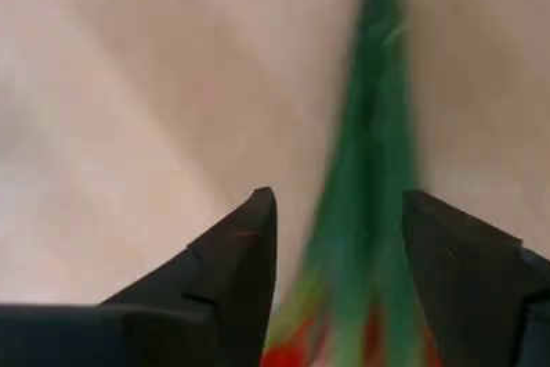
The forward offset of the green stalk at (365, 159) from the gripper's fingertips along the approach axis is 3.8 cm.
